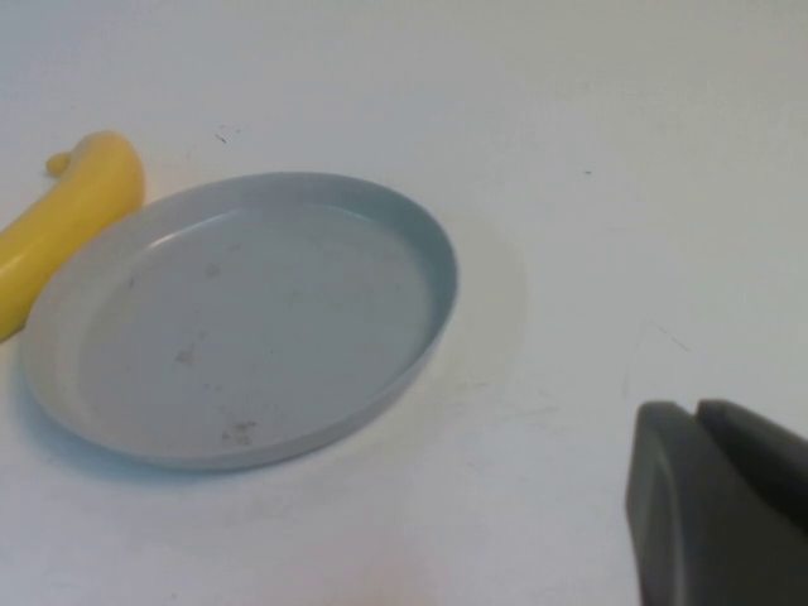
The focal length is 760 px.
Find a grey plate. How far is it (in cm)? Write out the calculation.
Pixel: (251, 316)
Opposite edges: (29, 387), (454, 258)
Apparent size = √((454 − 29)² + (387 − 258)²) = 444 px
Physical size ≈ 18.6 cm
Depth = focal length × physical size ÷ apparent size = 760 × 18.6 ÷ 444 = 31.8 cm
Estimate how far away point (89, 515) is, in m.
0.27
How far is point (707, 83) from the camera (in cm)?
47.3
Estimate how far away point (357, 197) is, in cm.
39.0
